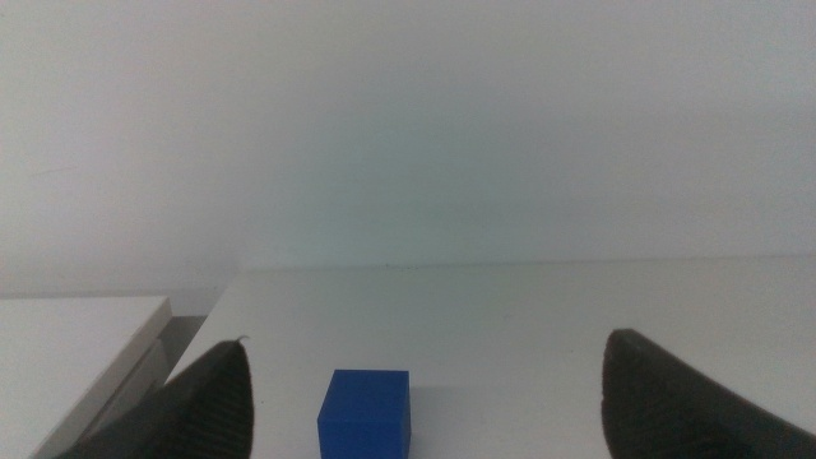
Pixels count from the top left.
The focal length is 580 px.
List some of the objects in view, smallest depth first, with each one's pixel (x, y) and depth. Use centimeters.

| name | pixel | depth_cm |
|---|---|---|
| blue cube | [364, 413] | 33.5 |
| white cabinet | [506, 361] | 47.2 |
| white cabinet | [69, 366] | 48.0 |

